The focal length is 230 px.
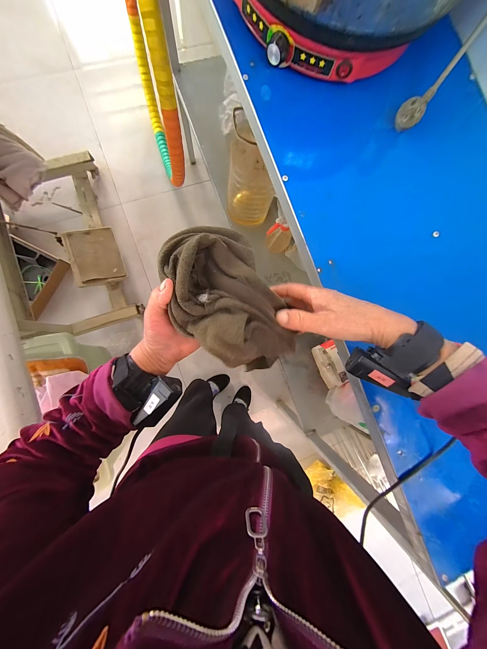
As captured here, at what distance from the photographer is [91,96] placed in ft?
4.131

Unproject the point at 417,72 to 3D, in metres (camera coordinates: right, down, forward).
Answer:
(0.311, -0.451, 0.403)

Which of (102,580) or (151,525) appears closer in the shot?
(102,580)

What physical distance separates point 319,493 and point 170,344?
1.368m

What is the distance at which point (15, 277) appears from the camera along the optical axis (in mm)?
915

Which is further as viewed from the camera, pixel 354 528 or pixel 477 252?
pixel 354 528

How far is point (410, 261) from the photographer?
576 millimetres

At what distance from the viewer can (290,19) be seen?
290 millimetres

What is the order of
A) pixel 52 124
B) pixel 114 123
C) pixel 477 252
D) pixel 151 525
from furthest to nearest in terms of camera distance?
1. pixel 114 123
2. pixel 52 124
3. pixel 477 252
4. pixel 151 525

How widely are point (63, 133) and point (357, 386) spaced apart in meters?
1.734

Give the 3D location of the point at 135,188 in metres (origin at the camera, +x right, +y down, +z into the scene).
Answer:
(-0.599, -0.751, 1.245)

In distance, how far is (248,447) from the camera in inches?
13.95

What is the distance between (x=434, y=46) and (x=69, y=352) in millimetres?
1213

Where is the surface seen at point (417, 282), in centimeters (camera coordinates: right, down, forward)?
(44.9, -10.9, 58.2)

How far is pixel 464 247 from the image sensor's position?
0.483m

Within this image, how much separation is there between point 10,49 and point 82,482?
2114 mm

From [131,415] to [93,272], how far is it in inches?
41.27

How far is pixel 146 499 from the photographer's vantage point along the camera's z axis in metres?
0.198

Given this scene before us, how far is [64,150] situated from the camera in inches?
44.76

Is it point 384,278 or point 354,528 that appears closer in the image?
point 384,278

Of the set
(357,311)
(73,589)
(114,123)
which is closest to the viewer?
(73,589)

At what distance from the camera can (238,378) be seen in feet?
3.893

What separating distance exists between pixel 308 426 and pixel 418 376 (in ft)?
2.160
